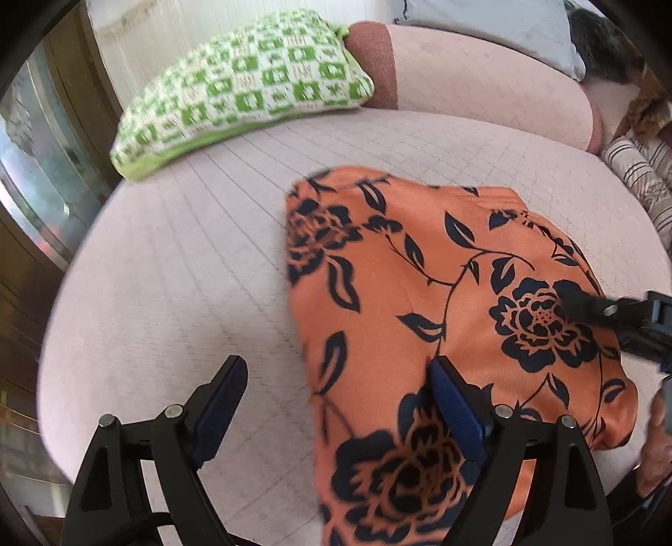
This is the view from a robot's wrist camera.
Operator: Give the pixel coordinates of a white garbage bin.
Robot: No white garbage bin in view, so I can't say.
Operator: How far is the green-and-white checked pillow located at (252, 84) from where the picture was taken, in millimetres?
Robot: It's about 303 mm away.
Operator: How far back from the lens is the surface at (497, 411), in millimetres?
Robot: About 67 mm.
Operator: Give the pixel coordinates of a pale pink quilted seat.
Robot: (189, 252)
